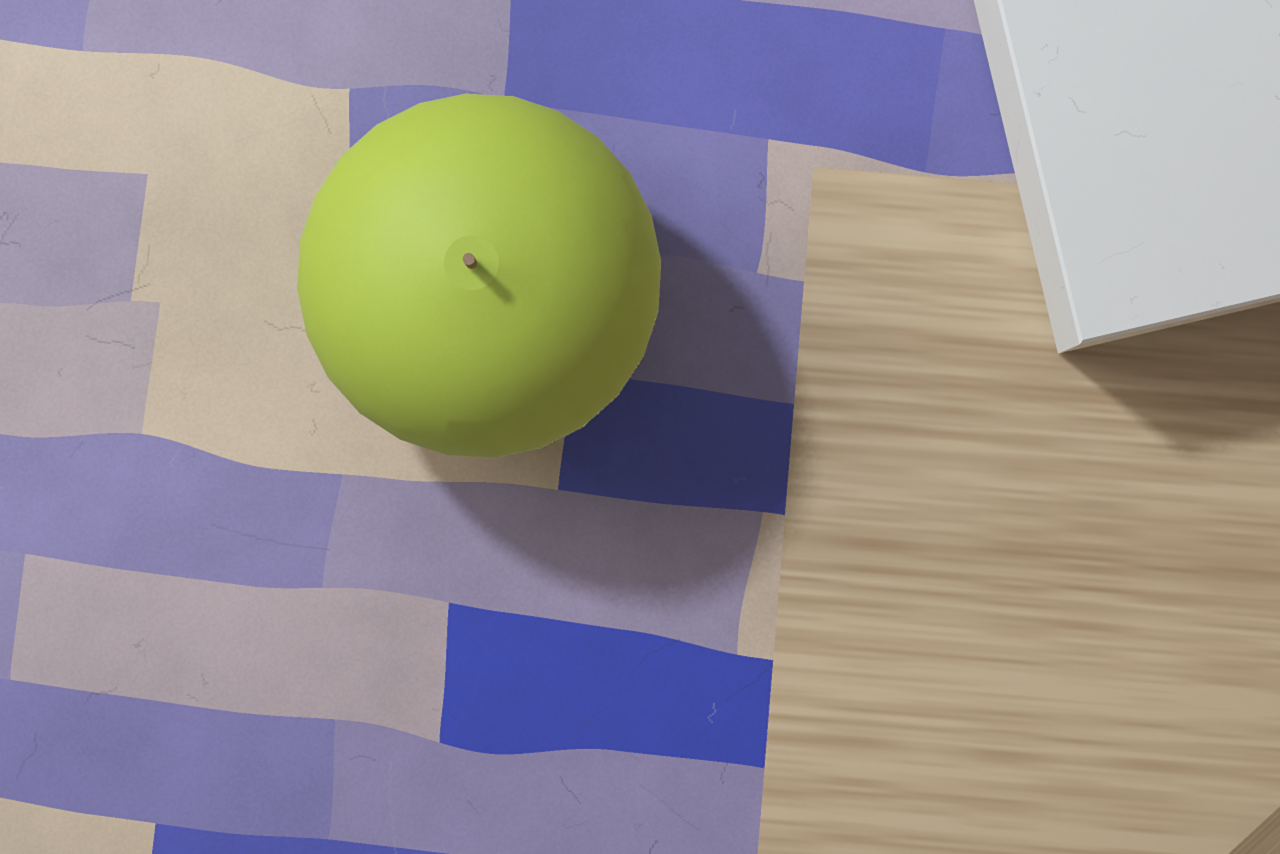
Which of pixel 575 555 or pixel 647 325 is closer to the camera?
pixel 647 325

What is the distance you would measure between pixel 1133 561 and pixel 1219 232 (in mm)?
83

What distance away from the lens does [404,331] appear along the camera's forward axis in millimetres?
671

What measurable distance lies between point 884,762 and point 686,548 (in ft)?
0.22

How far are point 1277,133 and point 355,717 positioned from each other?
247mm

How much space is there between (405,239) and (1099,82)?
15.8 cm

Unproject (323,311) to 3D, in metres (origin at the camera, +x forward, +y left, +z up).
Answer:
(0.683, 0.068, 0.025)

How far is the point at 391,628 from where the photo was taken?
0.74 m

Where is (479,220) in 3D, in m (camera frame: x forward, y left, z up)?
(0.668, 0.034, 0.043)

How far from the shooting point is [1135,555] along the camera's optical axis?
738 mm

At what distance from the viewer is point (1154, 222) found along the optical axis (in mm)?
702

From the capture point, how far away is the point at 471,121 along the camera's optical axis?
681mm

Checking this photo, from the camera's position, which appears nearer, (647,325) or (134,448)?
(647,325)

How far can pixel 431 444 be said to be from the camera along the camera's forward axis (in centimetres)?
69.3

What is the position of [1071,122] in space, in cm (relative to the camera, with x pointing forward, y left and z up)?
(70.3, -9.5, 6.7)

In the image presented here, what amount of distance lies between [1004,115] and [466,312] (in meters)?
0.15

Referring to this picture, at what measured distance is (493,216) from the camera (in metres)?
0.67

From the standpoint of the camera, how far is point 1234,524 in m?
0.74

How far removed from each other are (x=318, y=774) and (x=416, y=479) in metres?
0.07

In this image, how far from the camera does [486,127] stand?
679 mm
